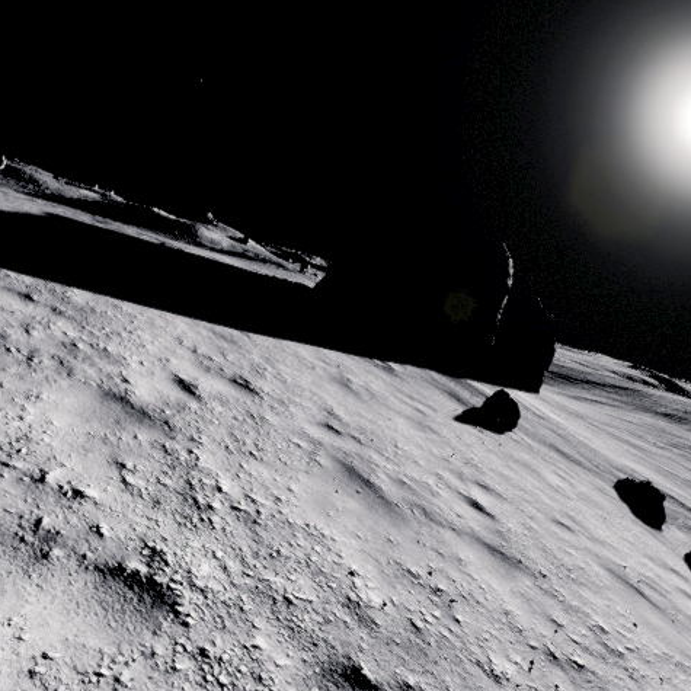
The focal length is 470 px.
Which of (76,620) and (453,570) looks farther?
(453,570)

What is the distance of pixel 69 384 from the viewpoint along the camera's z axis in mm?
4592

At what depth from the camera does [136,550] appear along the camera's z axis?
298 centimetres

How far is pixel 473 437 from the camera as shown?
10.3 m

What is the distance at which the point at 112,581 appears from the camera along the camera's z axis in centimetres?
269

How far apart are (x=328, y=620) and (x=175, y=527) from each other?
48.3 inches

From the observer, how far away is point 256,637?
2710mm

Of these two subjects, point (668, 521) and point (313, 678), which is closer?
point (313, 678)

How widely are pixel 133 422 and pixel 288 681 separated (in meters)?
2.75

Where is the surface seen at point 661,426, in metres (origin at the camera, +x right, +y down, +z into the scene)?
(32.78, 8.63, 44.89)

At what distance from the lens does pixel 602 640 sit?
170 inches

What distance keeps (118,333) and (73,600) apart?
4.52 metres

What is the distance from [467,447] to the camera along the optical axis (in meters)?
9.20

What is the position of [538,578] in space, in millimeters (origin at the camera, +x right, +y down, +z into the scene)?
(2219, 2678, 5037)

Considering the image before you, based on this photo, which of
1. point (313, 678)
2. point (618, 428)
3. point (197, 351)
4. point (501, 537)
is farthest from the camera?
point (618, 428)

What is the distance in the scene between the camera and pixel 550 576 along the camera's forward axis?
5201 millimetres

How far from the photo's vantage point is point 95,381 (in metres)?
4.89

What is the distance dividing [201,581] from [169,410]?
2380 mm

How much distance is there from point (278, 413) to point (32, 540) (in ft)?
12.2

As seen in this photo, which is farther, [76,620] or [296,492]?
[296,492]

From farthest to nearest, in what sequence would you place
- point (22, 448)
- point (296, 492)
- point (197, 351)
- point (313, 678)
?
point (197, 351) → point (296, 492) → point (22, 448) → point (313, 678)

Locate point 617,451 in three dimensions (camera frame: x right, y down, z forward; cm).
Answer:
(1383, 548, 2216)

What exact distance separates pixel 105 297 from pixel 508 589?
23.0 feet
